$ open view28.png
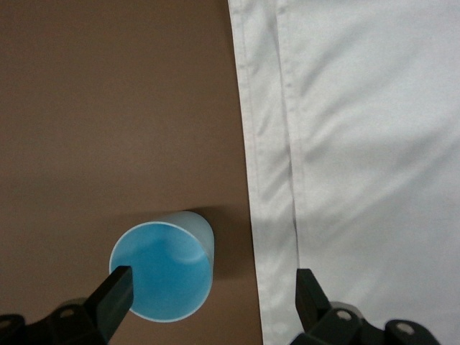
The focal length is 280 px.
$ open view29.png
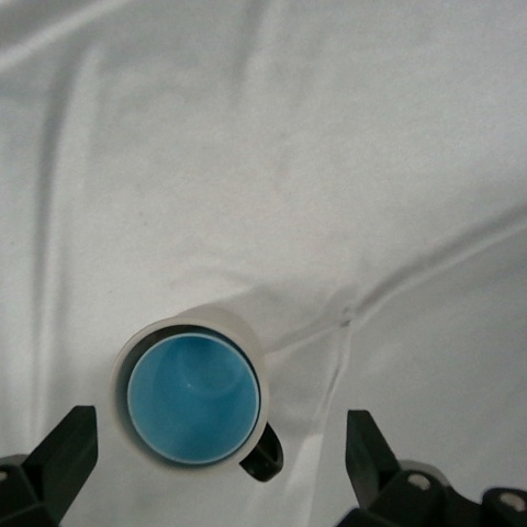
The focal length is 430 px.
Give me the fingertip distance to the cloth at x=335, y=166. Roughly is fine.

Something like 22 cm.

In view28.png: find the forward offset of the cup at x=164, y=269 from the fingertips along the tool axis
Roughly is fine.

10 cm ahead.

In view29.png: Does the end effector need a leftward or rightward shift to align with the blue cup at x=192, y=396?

I'm going with left.

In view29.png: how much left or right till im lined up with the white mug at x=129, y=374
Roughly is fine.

Roughly 6 cm to the left for the white mug at x=129, y=374.

